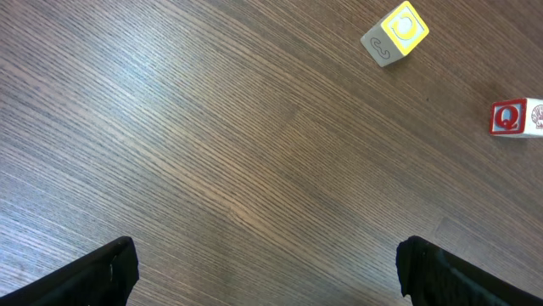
How much up or down, in tool terms, separates the jaws' aim from the letter-A cube near (400, 30) in centimetres? Roughly is fine.
Answer: Up: 7 centimetres
How far must the fingertips go to be at the red-faced cube near (517, 114) in centimetres? Roughly is fine.
Answer: 25 centimetres
how much to nudge the hand left or right for the letter-A cube near (400, 30)
In centimetres, please. Roughly is fine.
Answer: Right: 9 centimetres
